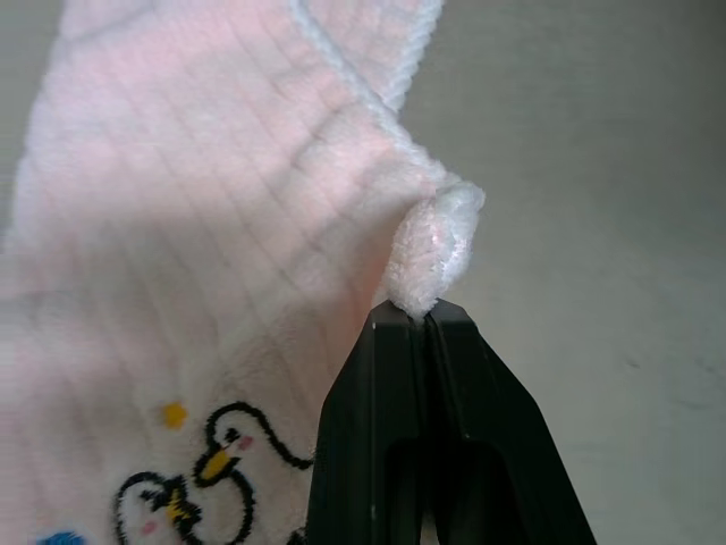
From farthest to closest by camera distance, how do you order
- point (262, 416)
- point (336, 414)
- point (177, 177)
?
point (177, 177), point (262, 416), point (336, 414)

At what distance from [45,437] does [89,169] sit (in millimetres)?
83

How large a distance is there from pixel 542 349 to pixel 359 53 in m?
0.11

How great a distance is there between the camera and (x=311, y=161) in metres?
0.13

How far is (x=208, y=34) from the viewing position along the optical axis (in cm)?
16.2

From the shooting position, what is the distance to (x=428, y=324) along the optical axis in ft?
0.25

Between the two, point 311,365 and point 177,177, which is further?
point 177,177

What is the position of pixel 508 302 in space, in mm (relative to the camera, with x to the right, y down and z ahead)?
(39, 8, 119)

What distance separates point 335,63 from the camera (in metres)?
0.15

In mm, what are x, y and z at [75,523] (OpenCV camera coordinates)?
(-64, 56, 99)

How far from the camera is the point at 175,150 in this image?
0.14m

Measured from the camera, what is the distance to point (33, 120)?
15.9cm

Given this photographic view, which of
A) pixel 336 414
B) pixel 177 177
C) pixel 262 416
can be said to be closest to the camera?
pixel 336 414

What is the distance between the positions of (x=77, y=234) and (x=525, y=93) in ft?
0.52

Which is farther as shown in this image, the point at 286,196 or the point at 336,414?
the point at 286,196

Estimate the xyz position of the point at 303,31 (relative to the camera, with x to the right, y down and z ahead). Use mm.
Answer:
(-21, -85, 155)

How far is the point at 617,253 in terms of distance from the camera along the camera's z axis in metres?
0.13

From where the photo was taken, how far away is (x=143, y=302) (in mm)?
126

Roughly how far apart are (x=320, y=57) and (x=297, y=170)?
0.04 m

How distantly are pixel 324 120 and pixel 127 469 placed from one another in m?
0.11

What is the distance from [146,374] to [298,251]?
0.05 metres

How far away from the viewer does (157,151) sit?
5.63 inches
